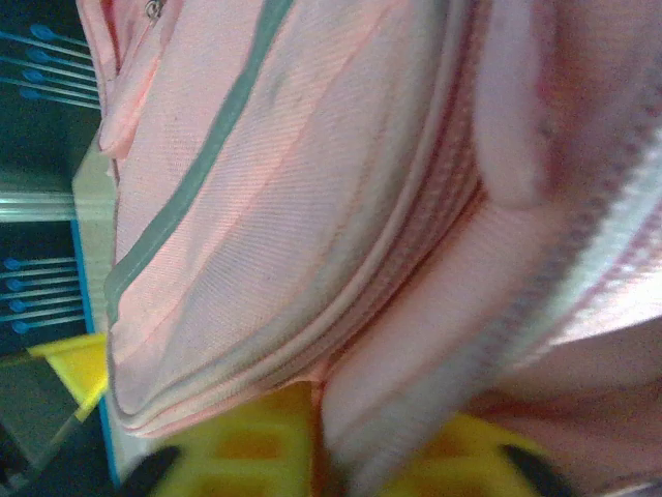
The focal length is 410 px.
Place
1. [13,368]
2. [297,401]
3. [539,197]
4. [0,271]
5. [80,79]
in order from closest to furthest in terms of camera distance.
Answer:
[539,197]
[297,401]
[13,368]
[80,79]
[0,271]

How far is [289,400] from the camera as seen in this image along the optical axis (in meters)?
0.080

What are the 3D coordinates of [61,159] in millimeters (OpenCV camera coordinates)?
(-423, -145, 625)

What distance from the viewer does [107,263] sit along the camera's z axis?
0.588 metres

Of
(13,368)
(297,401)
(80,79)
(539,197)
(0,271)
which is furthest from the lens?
(0,271)

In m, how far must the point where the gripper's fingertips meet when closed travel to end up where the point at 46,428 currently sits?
0.200

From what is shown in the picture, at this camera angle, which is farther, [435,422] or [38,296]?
[38,296]

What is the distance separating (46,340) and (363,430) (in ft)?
2.682

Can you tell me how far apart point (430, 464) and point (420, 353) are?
1.6 centimetres

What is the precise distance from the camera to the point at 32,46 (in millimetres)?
406

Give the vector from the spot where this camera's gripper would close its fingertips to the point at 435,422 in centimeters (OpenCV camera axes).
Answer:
(1.7, -0.5, -2.2)

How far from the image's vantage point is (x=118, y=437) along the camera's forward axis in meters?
0.620

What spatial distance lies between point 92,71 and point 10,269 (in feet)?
1.414

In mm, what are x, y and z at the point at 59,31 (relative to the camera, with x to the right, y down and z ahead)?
(-269, -218, 395)

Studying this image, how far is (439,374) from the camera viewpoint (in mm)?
62

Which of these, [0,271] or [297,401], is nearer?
[297,401]

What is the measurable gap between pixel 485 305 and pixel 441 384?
1.4 cm

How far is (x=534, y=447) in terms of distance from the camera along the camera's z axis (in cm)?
6.2

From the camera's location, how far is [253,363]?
9.3 centimetres

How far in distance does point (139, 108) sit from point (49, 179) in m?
0.593

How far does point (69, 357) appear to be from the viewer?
0.218m

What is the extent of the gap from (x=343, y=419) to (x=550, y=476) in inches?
1.21

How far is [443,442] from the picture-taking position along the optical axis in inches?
2.55

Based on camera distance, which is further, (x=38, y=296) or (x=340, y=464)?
(x=38, y=296)

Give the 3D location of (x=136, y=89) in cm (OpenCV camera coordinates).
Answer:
(-10.8, -9.0, 22.1)

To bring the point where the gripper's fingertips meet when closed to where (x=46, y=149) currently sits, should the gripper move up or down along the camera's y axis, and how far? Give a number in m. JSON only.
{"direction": "up", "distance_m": 0.186}

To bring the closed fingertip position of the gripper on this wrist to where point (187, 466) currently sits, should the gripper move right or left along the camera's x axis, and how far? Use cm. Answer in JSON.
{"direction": "left", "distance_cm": 2.3}
